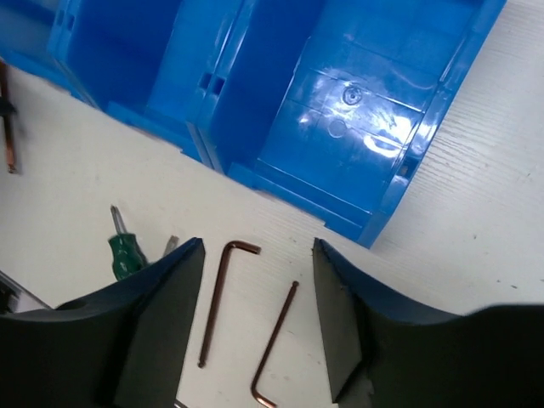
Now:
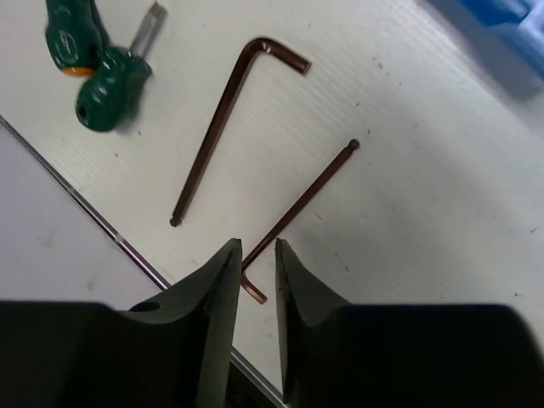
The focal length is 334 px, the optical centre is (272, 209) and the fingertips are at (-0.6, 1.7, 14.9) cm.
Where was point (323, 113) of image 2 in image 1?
[274, 271]
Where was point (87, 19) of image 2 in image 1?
[134, 252]
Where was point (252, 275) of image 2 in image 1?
[261, 389]
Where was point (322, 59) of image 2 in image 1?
[265, 244]
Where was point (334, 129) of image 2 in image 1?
[283, 278]
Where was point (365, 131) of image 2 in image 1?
[299, 275]
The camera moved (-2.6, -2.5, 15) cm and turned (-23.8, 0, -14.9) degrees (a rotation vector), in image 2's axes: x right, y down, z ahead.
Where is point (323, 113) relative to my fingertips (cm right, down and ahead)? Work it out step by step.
Match in image 1: (274, 271)
Lens distortion: small
Corrected for the turn = (274, 271) rotated by (23.8, 0, 14.9) degrees = (276, 130)
Disparity in x = 276 - 323 = -47 px
Pixels from centre = 276 - 272 = 4 px
Depth = (focal length * move right - pixels from centre * move ahead) / disparity = (334 * (-2.6) - 4 * 15) / (-47) = (-868.4 - 60) / (-47) = -928.4 / (-47) = 19.8 cm
Right of the camera = (x - centre x) * depth / focal length = (323 - 272) * 19.8 / 334 = 3.0 cm
Down from the camera = (y - centre y) * depth / focal length = (113 - 209) * 19.8 / 334 = -5.7 cm
From the fingertips = (right, down, depth) - fingertips = (3.0, -5.7, 19.8) - (-0.6, 1.7, 14.9) = (3.6, -7.4, 4.9) cm
If I closed now, would that point be between the fingertips? no
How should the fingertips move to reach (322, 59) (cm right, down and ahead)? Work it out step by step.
Match in image 1: (265, 244)
Lens distortion: small
Corrected for the turn = (265, 244) rotated by (23.8, 0, 14.9) degrees = (274, 100)
Disparity in x = 274 - 322 = -48 px
Pixels from centre = 274 - 272 = 2 px
Depth = (focal length * move right - pixels from centre * move ahead) / disparity = (334 * (-2.6) - 2 * 15) / (-48) = (-868.4 - 30) / (-48) = -898.4 / (-48) = 18.7 cm
Right of the camera = (x - centre x) * depth / focal length = (322 - 272) * 18.7 / 334 = 2.8 cm
Down from the camera = (y - centre y) * depth / focal length = (59 - 209) * 18.7 / 334 = -8.4 cm
From the fingertips = (right, down, depth) - fingertips = (2.8, -8.4, 18.7) - (-0.6, 1.7, 14.9) = (3.4, -10.1, 3.8) cm
If I closed now, would that point be between the fingertips? no
